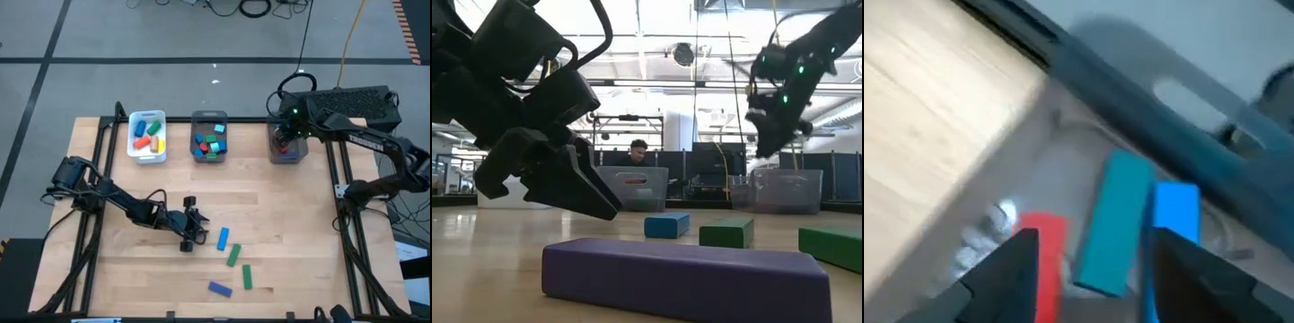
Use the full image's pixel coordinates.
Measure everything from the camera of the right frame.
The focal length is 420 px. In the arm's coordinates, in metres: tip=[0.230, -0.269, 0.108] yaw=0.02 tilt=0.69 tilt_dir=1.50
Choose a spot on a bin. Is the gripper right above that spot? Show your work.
Bin: pixel (1245, 183)
Going straight down, the gripper lands at: (1060, 274)
Offset right in the picture ≈ 0.090 m
Offset up in the picture ≈ 0.042 m
Picture right, in the arm's axes = (cos(yaw), sin(yaw)) = (cos(0.02), sin(0.02)) = (1.000, 0.020)
Picture up, in the arm's axes = (-sin(yaw), cos(yaw)) = (-0.020, 1.000)
Move = offset right × picture right + offset up × picture up = 0.090 × (1.000, 0.020) + 0.042 × (-0.020, 1.000) = (0.089, 0.044) m
Target = tip + move = (0.230, -0.269) + (0.089, 0.044) = (0.319, -0.225) m
Distance to move = √(0.089² + 0.044²) = 0.099 m
Lined up (within 0.02 m)? 0.099 ≥ 0.02, so no
